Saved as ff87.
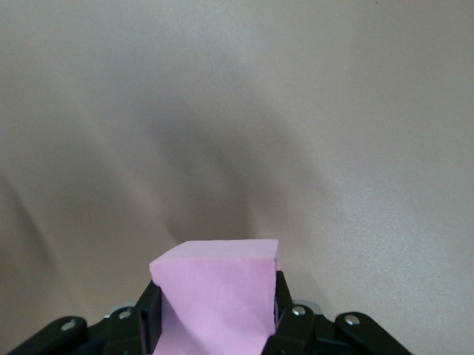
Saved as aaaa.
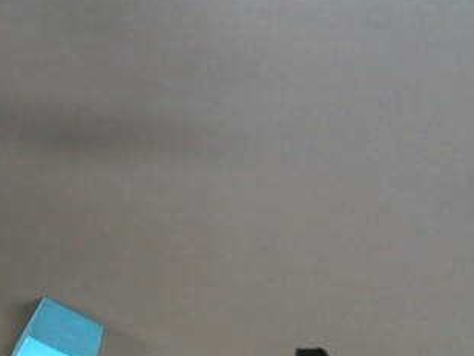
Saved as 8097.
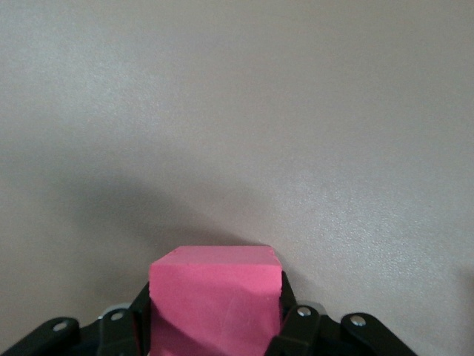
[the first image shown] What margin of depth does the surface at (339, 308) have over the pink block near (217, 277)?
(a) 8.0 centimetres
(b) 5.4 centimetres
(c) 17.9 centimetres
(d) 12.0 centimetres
(d) 12.0 centimetres

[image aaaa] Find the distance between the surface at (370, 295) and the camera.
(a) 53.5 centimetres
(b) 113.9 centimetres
(a) 53.5 centimetres

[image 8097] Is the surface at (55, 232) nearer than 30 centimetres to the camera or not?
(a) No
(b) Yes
(b) Yes

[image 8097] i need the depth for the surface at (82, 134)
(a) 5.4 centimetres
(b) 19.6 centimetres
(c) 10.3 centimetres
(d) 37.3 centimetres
(b) 19.6 centimetres

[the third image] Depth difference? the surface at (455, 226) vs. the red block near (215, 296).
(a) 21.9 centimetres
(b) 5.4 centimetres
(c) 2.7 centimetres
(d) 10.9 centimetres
(b) 5.4 centimetres

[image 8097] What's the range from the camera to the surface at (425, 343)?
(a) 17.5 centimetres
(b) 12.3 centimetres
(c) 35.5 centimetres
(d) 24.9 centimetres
(a) 17.5 centimetres

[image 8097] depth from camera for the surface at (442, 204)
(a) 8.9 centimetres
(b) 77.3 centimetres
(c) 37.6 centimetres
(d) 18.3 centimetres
(d) 18.3 centimetres

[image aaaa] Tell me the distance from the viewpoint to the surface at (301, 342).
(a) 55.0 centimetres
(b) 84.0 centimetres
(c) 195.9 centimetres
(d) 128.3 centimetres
(a) 55.0 centimetres

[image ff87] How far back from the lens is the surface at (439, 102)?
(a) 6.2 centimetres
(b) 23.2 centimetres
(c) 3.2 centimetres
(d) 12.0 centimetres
(b) 23.2 centimetres

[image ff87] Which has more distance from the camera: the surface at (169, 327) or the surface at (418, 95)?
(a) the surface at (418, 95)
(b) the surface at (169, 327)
(a) the surface at (418, 95)

